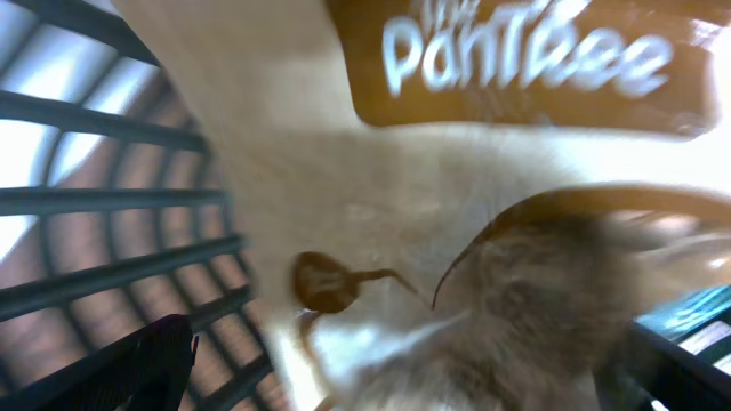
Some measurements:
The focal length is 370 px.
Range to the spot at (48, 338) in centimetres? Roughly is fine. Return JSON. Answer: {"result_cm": 37}
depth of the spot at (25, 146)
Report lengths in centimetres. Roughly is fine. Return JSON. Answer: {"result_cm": 30}
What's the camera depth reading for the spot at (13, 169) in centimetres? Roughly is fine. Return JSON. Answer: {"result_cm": 31}
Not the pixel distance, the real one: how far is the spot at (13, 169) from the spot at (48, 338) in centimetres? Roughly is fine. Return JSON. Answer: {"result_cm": 18}
